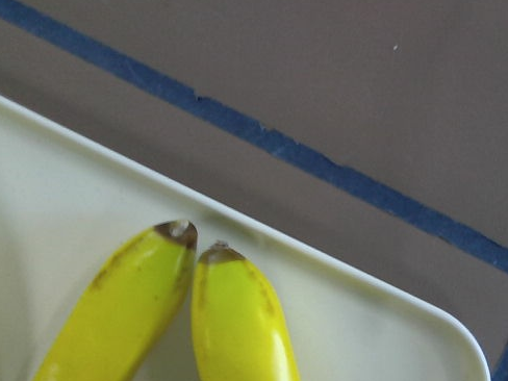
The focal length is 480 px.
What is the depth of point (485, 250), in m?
0.199
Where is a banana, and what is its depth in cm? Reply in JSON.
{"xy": [129, 304], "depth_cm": 17.5}
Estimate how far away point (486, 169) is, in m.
0.199
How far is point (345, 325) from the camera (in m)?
0.200
